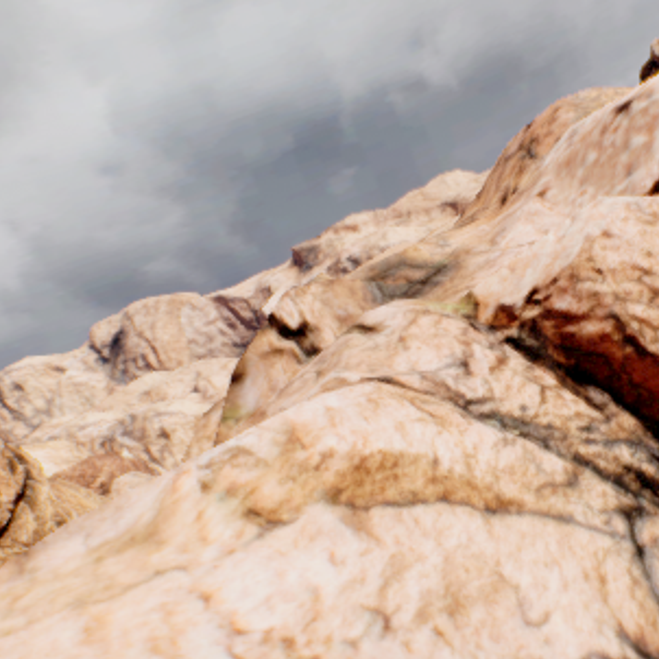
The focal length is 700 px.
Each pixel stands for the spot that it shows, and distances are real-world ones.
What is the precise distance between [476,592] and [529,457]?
3.21m

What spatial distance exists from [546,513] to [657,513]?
2675 mm

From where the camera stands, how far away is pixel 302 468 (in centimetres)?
955

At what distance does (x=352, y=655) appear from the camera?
24.5 feet

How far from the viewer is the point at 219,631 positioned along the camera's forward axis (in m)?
7.61

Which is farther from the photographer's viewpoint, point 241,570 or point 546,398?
point 546,398

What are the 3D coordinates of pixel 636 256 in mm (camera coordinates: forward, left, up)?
(12632, -5958, 1410)

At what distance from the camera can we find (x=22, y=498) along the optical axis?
6601cm

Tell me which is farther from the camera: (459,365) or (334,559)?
(459,365)

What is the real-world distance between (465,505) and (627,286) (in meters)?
5.61

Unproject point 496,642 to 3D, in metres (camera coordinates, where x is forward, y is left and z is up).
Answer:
(7.95, -2.00, -3.69)

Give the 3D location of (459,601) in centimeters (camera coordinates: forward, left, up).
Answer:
(836, -163, -333)

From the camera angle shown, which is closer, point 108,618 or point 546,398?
point 108,618

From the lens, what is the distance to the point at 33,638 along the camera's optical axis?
7397mm

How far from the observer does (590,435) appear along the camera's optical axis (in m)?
12.0

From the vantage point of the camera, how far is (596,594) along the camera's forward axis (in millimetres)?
9081

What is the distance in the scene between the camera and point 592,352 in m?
12.7

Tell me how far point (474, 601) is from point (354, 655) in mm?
1780

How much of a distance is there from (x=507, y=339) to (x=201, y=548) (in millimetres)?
7535

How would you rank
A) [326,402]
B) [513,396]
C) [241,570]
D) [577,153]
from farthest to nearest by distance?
1. [577,153]
2. [513,396]
3. [326,402]
4. [241,570]

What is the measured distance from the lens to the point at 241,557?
8.71 metres

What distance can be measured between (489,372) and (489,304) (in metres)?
2.24

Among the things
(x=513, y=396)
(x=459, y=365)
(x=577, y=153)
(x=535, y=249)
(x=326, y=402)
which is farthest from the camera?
(x=577, y=153)
